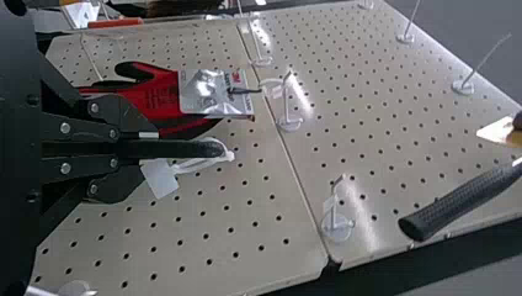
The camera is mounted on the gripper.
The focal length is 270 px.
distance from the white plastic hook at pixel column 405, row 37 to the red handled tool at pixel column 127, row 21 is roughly 53.0 cm
